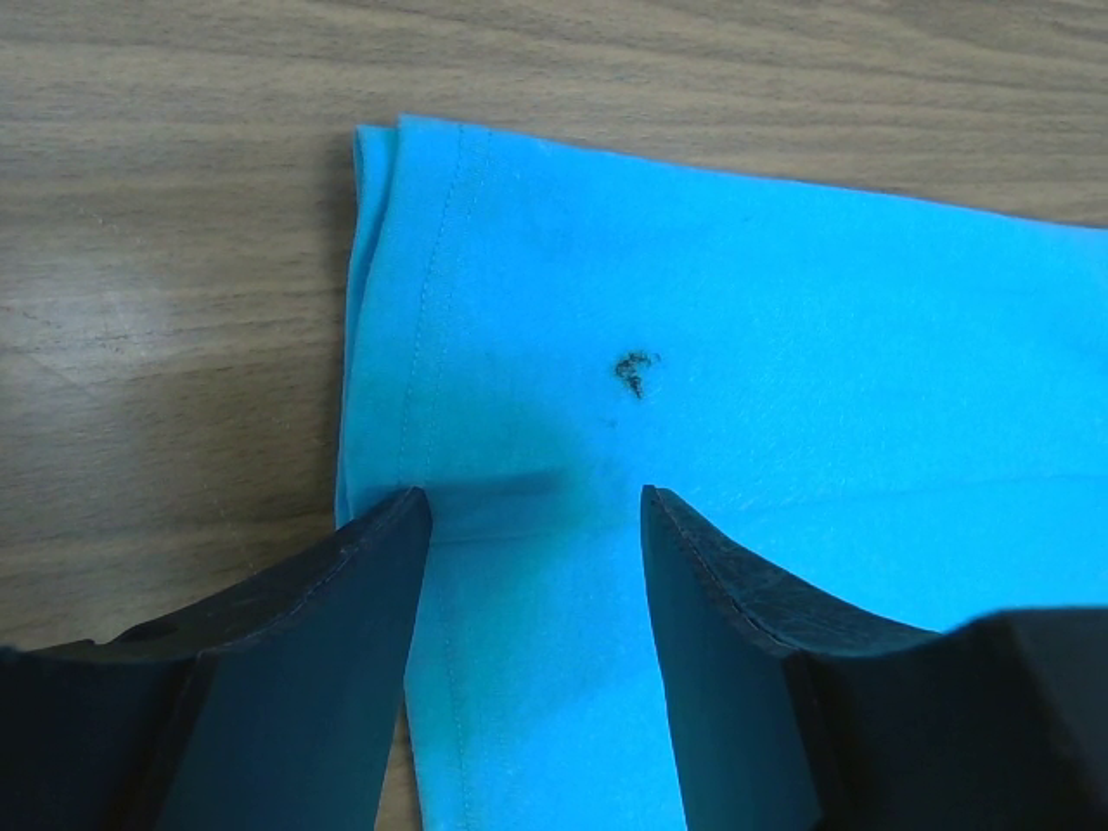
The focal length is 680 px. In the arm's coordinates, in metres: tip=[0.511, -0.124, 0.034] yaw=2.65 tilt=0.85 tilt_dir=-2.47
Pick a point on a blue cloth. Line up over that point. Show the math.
Blue cloth: pixel (863, 376)
Where the gripper would land: (512, 487)
Gap right in the image ≈ 0.108 m
Gap up in the image ≈ 0.024 m
Image right, in the arm's axes = (cos(yaw), sin(yaw)) = (cos(2.65), sin(2.65)) = (-0.882, 0.472)
Image up, in the arm's axes = (-sin(yaw), cos(yaw)) = (-0.472, -0.882)
Move = gap right × image right + gap up × image up = 0.108 × (-0.882, 0.472) + 0.024 × (-0.472, -0.882) = (-0.107, 0.030) m
Goal = tip + move = (0.511, -0.124) + (-0.107, 0.030) = (0.404, -0.094) m
Length of the move = √((-0.107)² + 0.030²) = 0.111 m
Already lined up (within 0.02 m)? 0.111 ≥ 0.02, so no
